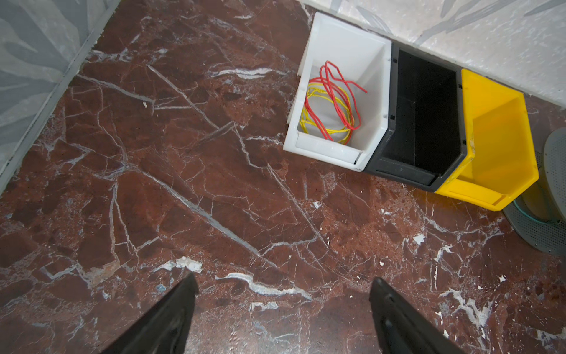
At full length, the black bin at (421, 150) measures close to 187 millimeters.
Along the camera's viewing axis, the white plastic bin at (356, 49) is 307 millimeters out.
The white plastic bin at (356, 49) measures 122 millimeters across.
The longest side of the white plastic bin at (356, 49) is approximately 188 millimeters.
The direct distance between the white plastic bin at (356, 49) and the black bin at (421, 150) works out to 189 millimeters.
